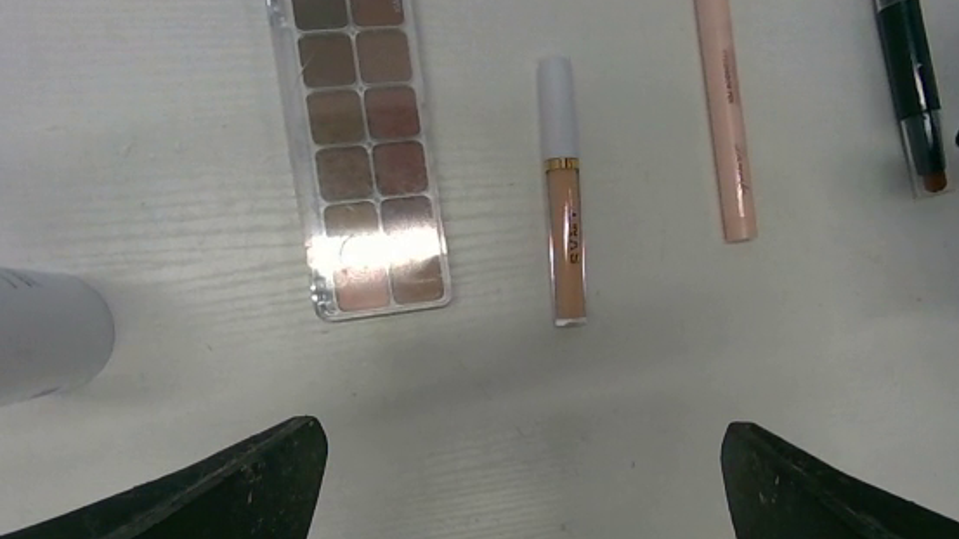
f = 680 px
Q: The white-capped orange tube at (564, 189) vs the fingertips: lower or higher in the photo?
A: Higher
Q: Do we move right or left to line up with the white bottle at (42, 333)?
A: Left
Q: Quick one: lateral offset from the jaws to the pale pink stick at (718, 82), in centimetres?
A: Right: 7.6 centimetres
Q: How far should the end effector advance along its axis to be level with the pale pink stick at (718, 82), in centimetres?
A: 18.6 centimetres
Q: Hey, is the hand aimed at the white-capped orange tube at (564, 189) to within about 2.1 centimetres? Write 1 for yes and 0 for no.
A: 0
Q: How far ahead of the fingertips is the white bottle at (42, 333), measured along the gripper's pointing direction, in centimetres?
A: 4.8 centimetres
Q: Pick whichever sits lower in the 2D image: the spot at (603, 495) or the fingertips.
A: The spot at (603, 495)
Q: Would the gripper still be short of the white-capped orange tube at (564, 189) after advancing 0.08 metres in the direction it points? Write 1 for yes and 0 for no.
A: 1
